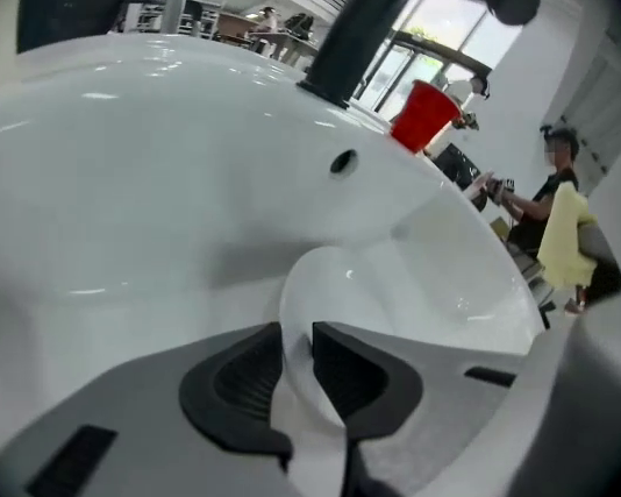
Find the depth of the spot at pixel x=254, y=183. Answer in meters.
0.09

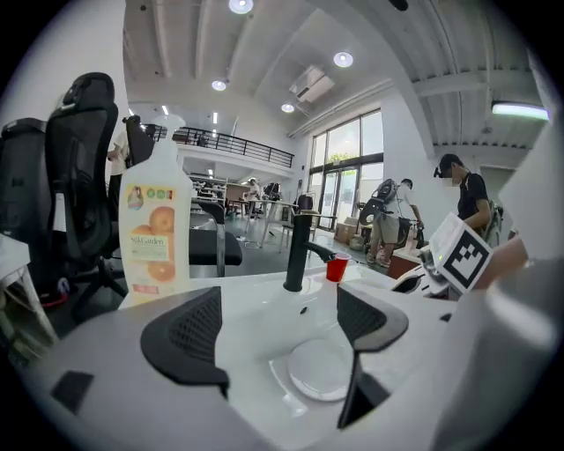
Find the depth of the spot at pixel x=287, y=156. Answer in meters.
6.65

